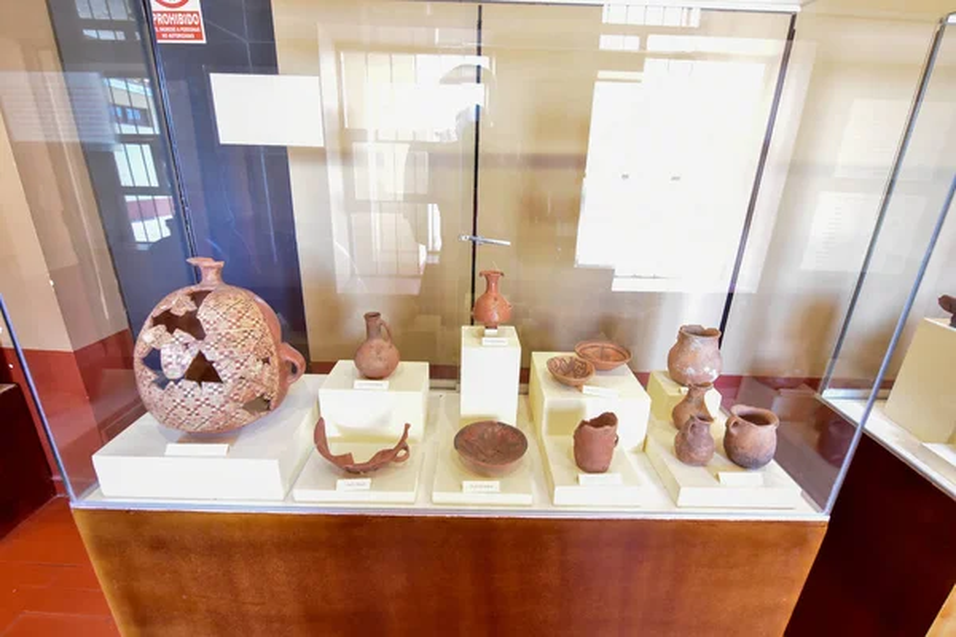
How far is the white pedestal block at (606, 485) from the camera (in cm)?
90.9
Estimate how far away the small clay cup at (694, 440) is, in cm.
95.8
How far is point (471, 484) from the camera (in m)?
0.92
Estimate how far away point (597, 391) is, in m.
1.06
